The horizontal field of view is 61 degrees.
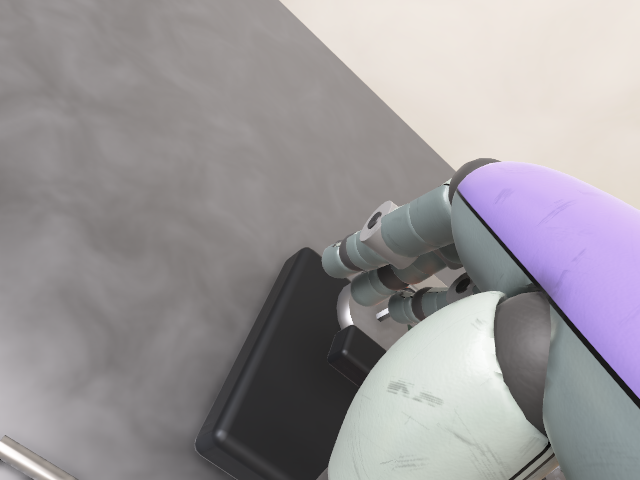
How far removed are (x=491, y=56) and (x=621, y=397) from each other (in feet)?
4.621

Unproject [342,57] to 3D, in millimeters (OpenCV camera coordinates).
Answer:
(59, -482, 1444)

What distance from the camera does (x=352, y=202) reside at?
1.854 ft

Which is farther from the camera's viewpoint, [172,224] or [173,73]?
[173,73]

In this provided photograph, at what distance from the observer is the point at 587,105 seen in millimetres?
1341

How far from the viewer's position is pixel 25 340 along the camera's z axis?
1.005ft

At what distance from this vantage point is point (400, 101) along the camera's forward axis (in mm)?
1476

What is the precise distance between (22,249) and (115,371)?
9.3 cm

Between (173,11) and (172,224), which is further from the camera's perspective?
(173,11)

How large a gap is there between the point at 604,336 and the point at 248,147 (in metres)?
0.459

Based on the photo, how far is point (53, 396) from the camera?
11.88 inches

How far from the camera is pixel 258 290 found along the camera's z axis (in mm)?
430

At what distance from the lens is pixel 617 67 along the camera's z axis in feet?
4.159

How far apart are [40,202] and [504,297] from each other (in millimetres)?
337

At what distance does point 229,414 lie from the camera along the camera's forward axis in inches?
12.81

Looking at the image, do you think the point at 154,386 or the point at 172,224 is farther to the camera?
the point at 172,224

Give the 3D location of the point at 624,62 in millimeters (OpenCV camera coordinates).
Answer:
(700, -408, 1257)

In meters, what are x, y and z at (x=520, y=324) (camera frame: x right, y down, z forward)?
(0.029, 0.012, 0.079)

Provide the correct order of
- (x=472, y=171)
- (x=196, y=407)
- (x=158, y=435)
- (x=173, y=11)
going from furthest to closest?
1. (x=173, y=11)
2. (x=196, y=407)
3. (x=158, y=435)
4. (x=472, y=171)

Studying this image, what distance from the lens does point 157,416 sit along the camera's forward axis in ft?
1.091

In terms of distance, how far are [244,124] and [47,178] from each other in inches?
7.91

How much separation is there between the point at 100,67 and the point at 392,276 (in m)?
0.349

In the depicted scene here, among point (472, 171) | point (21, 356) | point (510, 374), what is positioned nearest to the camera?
point (510, 374)
